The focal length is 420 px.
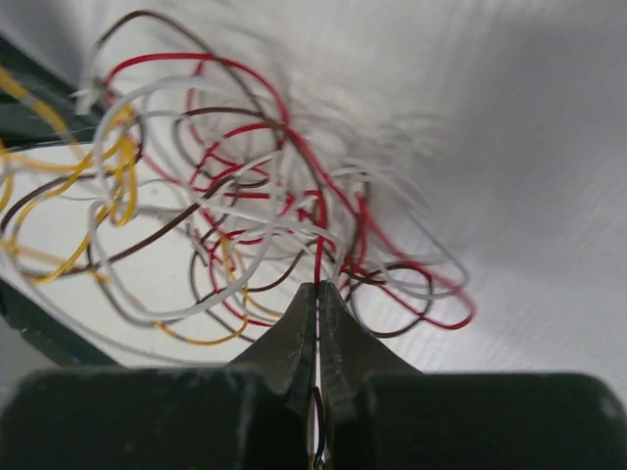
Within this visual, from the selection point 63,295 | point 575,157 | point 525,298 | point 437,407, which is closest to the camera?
point 437,407

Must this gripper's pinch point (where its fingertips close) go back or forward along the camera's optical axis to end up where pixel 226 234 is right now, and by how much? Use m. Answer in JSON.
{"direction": "forward", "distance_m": 0.055}

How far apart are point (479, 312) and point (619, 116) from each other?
8.1 cm

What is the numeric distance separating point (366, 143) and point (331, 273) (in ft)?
0.21

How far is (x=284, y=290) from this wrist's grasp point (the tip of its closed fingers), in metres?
0.06

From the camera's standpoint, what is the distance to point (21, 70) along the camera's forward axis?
0.561 ft

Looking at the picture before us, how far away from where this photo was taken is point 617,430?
30mm

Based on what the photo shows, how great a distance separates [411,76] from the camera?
0.410 ft

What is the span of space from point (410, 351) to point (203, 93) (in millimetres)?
140

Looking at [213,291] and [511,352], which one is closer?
[511,352]

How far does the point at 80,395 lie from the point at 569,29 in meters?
0.12

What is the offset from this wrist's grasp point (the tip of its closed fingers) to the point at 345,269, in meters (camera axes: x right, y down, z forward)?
(0.012, -0.004, 0.029)

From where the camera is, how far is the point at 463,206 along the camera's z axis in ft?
0.46

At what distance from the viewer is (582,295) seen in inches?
5.27

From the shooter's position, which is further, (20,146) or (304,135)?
(20,146)

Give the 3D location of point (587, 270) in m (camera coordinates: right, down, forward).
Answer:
(0.085, 0.011, 0.129)

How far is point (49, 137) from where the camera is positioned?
0.19 metres

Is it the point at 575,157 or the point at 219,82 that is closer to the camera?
the point at 575,157

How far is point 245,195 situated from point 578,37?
0.421 ft

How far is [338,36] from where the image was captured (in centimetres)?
13.0

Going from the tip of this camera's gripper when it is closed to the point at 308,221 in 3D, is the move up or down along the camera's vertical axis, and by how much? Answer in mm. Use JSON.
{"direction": "up", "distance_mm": 25}

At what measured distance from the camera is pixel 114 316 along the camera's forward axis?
13.35 inches

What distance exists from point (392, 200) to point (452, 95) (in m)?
0.04

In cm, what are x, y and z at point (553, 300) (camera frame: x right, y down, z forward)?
(8.1, 2.2, 14.0)

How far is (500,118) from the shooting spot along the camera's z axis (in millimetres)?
119

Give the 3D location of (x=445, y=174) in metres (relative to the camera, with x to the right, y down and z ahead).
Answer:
(0.043, -0.019, 0.136)

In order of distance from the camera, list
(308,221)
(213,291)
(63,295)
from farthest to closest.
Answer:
1. (63,295)
2. (213,291)
3. (308,221)
